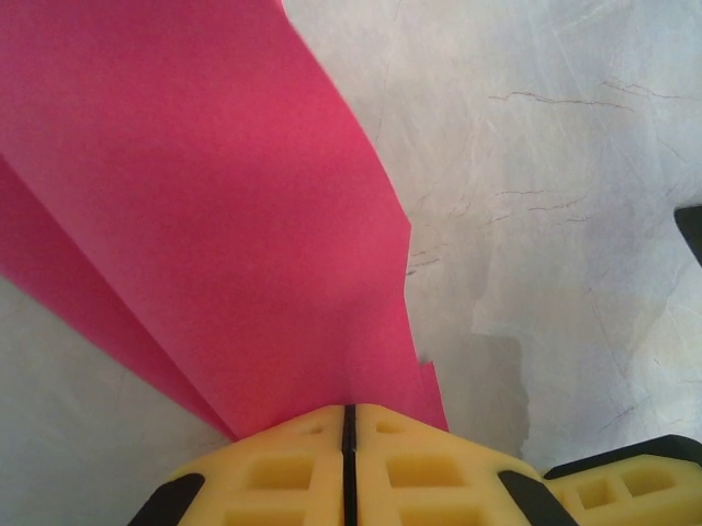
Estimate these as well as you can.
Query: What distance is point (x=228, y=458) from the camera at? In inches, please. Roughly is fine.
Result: 3
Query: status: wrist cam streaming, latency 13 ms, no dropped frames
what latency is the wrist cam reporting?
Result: The wrist cam is reporting 13 ms of latency.
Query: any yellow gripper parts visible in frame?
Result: Yes, at the bottom edge.
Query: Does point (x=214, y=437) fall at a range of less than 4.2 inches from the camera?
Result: yep
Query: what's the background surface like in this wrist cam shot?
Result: It's a pale grey, smooth surface with scratches, thin cracks and some stain-like patches.
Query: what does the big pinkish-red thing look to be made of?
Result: It looks like paper or thin card, with a fold or overlapping layer on the left.
